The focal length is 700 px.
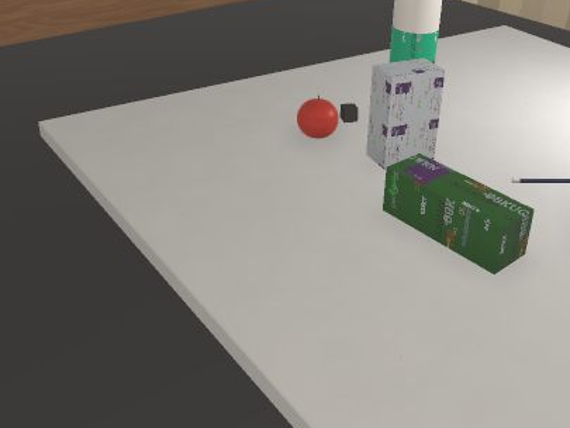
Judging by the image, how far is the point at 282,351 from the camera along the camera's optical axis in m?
0.772

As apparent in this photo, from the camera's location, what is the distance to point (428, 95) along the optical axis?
107.9cm

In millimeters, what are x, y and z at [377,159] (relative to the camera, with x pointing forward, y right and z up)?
(1131, 152, 89)

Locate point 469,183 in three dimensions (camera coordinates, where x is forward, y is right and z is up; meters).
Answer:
(0.936, 0.253, 0.041)

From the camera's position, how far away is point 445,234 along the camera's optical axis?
0.927 metres

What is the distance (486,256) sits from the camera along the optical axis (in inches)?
34.73

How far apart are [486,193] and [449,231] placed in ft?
0.234

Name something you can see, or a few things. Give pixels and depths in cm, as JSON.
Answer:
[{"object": "bottle", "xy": [417, 7], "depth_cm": 121.3}]

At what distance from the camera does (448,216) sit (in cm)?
91.2

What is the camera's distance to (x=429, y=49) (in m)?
1.262

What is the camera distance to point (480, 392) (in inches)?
28.18

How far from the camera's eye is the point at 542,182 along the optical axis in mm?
1084
